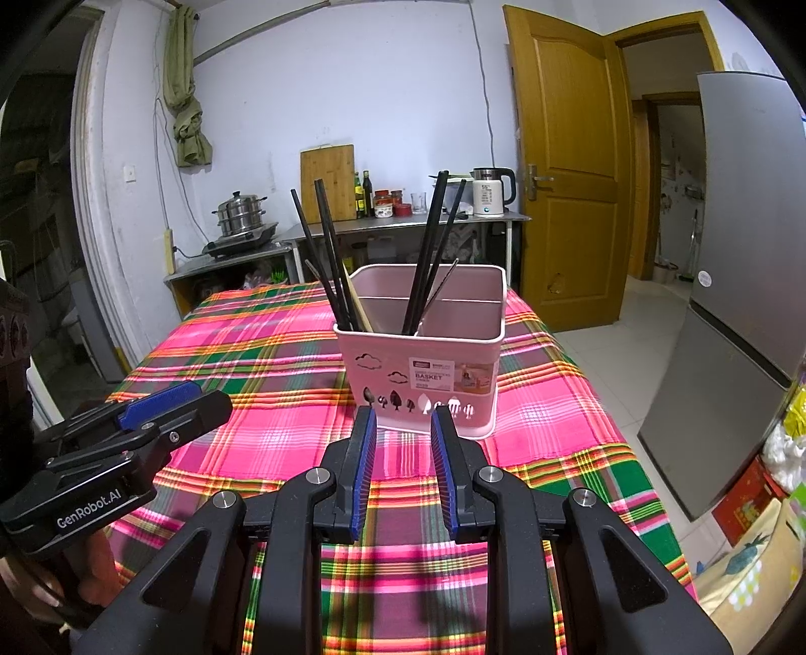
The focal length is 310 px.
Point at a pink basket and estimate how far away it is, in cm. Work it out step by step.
Position in the image: (449, 362)
Opposite edges: (337, 337), (499, 354)
Apparent span = √((499 − 337)² + (354 − 337)²) = 163 px
True span ≈ 13.7 cm
Depth = focal length × true span / apparent span = 310 × 13.7 / 163 = 26.1 cm
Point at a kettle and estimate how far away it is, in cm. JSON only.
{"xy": [488, 187], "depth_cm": 122.9}
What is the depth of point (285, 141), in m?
1.425
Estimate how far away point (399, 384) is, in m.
0.278
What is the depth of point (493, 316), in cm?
26.3
